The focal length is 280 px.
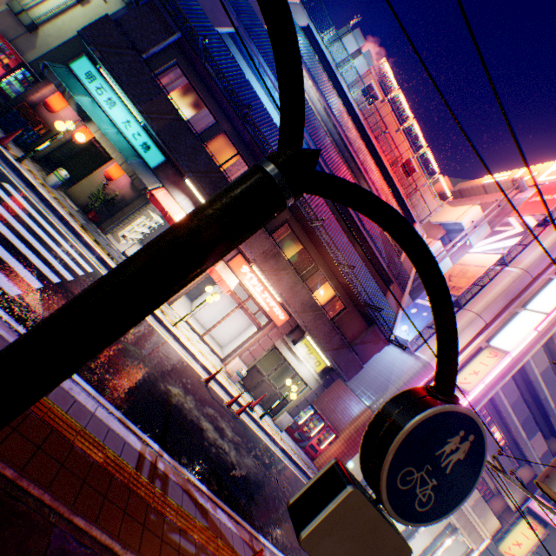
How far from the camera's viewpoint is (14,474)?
284 centimetres

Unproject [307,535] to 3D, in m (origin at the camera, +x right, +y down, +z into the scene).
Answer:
(0.11, 0.95, 1.03)

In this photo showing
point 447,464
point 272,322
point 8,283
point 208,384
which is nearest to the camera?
point 447,464

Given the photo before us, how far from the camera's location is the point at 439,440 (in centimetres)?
115

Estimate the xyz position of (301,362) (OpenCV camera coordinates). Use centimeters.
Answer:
(123, 437, 1434)

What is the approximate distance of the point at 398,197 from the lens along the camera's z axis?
21.3 meters

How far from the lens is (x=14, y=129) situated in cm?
1056

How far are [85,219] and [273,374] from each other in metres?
12.8

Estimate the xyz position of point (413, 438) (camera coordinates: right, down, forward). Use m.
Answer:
(0.54, 0.64, 1.11)

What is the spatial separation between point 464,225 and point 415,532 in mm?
22178

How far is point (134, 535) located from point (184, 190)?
1119cm

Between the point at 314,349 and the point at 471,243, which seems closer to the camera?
the point at 314,349

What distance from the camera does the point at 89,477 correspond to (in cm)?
352

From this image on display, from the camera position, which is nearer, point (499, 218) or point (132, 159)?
point (132, 159)

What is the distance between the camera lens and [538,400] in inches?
824

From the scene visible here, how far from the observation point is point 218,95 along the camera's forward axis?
37.4 ft

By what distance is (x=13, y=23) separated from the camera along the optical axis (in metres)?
11.1

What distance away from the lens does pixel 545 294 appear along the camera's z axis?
17594mm

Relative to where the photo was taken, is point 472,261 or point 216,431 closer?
point 216,431

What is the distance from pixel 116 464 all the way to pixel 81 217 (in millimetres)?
9902

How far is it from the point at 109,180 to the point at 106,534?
11.7 metres

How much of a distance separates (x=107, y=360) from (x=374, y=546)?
6.41 metres

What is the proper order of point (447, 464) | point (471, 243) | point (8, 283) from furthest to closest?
point (471, 243) > point (8, 283) > point (447, 464)
